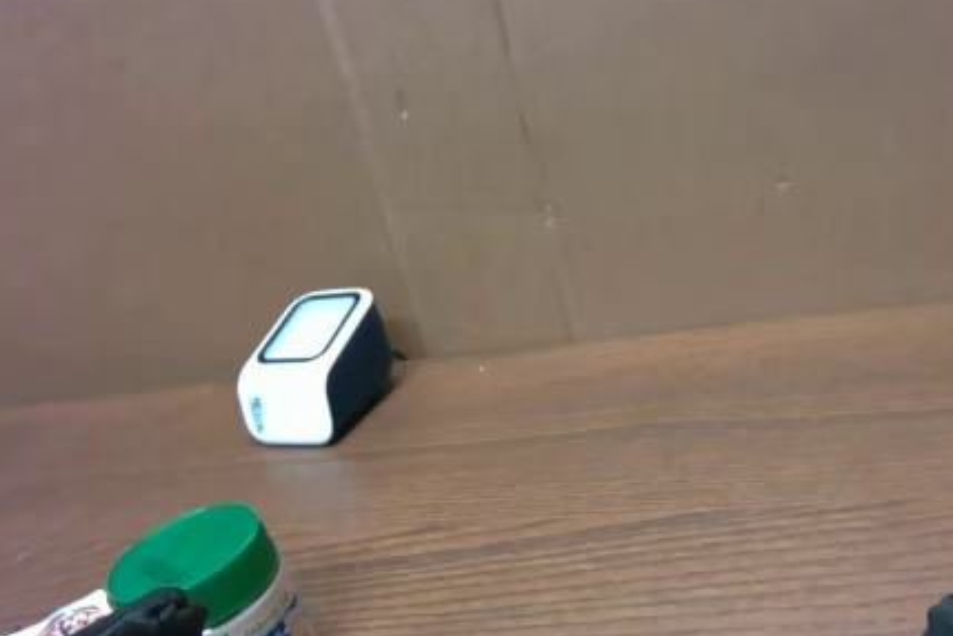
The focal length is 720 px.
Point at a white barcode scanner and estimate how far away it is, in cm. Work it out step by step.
Location: (312, 385)
Edges: (243, 366), (389, 366)
Size in the image = 389 - 243 = 146 px
Actual size ~ 11.6 cm
Distance = focal length * actual size / size in the image = 720 * 11.6 / 146 = 57.2 cm
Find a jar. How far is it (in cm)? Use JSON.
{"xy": [209, 554], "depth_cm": 31.3}
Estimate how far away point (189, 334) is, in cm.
75.6
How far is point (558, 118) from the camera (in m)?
0.579
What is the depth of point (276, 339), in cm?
60.3
